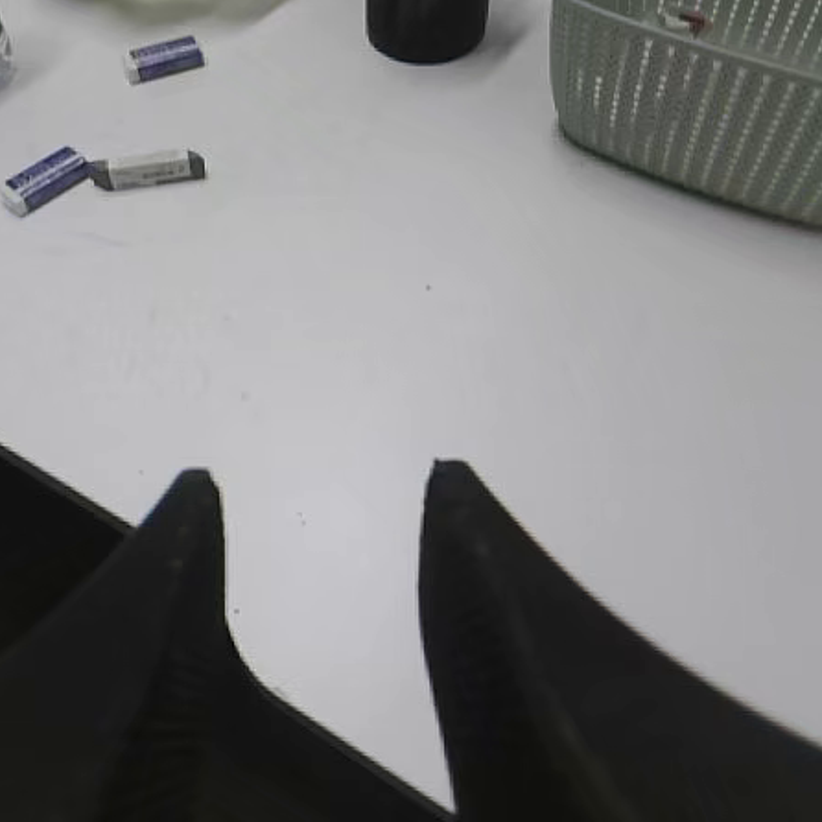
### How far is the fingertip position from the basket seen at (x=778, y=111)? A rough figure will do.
About 0.38 m straight-line.

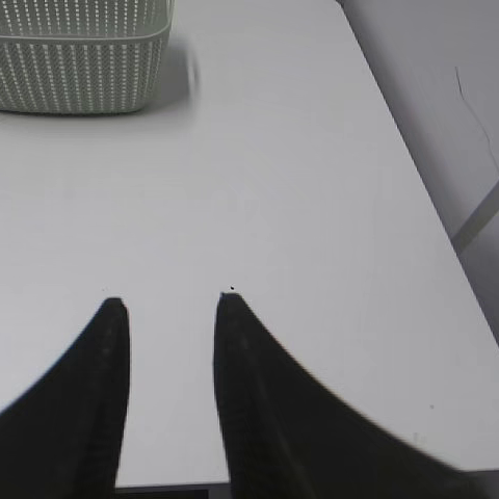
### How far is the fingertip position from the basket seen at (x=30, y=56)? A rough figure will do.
About 0.38 m straight-line.

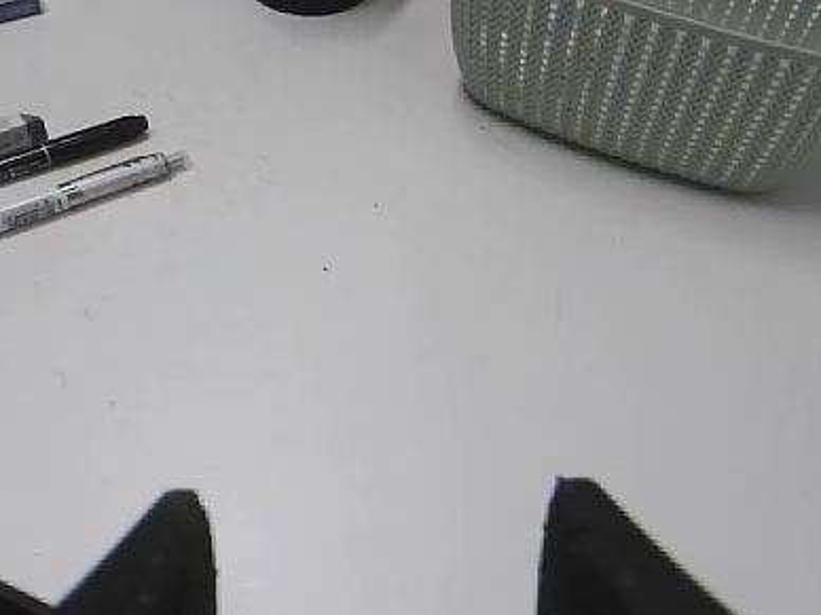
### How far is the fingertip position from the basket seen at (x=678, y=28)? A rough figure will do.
About 0.37 m straight-line.

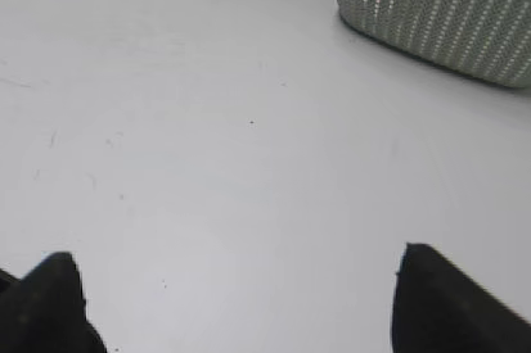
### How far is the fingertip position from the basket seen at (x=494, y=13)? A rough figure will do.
About 0.38 m straight-line.

